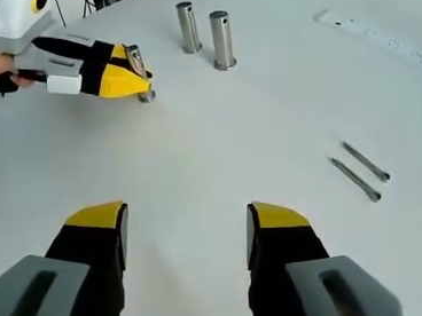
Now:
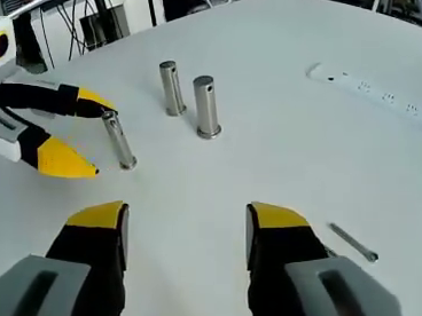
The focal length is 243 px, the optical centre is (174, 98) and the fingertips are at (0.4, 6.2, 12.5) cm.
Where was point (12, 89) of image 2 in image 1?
[46, 42]
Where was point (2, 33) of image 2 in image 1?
out of view
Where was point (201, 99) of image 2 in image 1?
[217, 32]
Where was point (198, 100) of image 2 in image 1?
[214, 34]
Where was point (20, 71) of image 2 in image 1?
[54, 24]
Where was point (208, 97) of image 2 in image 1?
[223, 30]
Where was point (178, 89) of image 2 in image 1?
[194, 28]
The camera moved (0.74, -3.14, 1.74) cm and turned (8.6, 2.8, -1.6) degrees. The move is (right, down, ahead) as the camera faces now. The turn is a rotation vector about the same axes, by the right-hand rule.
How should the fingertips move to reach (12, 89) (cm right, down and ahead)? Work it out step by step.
In image 1: (46, 42)
Lens distortion: too large to triangulate
Depth ~ 20.2 cm
Right of the camera ~ -16.2 cm
Down from the camera ~ -0.9 cm
From the fingertips = (right, down, depth) - fingertips = (-16.2, -0.9, 20.2) - (0.4, 6.2, 12.5) = (-16.6, -7.1, 7.7) cm
Is that point where the fingertips would close? no
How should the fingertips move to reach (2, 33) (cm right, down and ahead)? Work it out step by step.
In image 1: out of view, so can't triangulate
Depth ~ 16.9 cm
Right of the camera ~ -15.1 cm
Down from the camera ~ -5.7 cm
From the fingertips = (right, down, depth) - fingertips = (-15.1, -5.7, 16.9) - (0.4, 6.2, 12.5) = (-15.5, -11.9, 4.4) cm
Is that point where the fingertips would close? no
